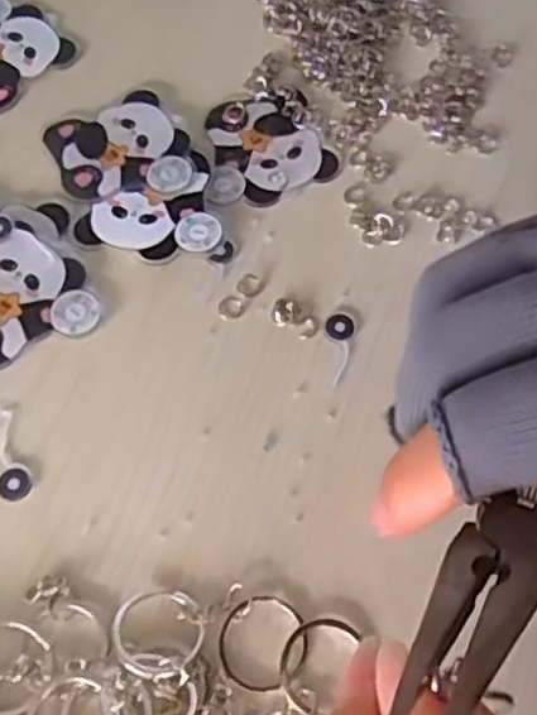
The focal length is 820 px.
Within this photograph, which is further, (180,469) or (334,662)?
(180,469)

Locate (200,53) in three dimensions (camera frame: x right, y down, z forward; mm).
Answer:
(-26, -118, 311)

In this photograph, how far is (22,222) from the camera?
0.28 metres

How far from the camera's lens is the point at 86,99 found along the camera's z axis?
0.30 meters

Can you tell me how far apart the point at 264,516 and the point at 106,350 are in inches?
2.87

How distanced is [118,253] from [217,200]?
0.04 meters

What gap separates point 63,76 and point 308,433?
0.17m

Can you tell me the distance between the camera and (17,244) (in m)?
0.28

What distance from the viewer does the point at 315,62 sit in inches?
11.99

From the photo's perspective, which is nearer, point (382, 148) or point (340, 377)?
point (340, 377)

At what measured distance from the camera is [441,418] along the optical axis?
0.16m

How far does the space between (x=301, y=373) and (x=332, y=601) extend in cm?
6.9

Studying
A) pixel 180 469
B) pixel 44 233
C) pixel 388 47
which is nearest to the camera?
pixel 180 469

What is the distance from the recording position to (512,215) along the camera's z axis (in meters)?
0.28

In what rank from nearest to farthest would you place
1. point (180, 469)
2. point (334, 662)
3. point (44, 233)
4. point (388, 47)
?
point (334, 662), point (180, 469), point (44, 233), point (388, 47)

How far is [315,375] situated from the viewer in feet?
0.85

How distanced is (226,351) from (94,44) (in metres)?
0.14

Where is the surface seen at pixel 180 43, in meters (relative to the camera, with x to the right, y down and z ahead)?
(-0.034, -0.123, 0.315)

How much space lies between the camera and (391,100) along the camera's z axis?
0.30 m

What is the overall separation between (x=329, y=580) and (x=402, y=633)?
0.02 m

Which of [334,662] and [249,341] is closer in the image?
[334,662]

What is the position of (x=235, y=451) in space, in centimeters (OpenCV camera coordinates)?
(-1.0, 2.8, 25.2)

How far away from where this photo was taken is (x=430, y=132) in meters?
0.29
